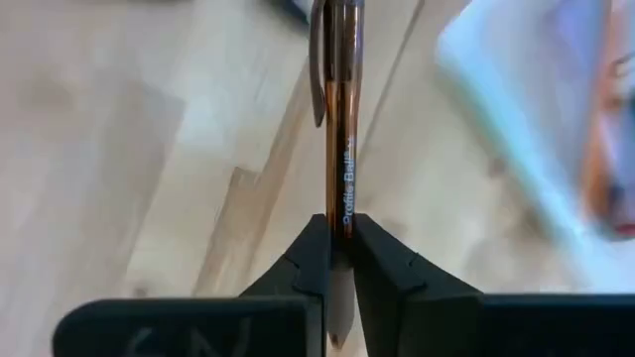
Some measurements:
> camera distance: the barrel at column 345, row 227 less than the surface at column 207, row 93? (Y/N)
Y
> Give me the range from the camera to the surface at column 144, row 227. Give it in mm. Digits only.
149
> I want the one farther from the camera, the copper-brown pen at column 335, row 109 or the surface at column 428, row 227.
surface at column 428, row 227
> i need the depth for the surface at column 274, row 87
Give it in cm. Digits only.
15.4
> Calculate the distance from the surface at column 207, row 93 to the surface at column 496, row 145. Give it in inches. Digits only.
6.3
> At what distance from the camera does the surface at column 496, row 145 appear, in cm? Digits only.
18.6
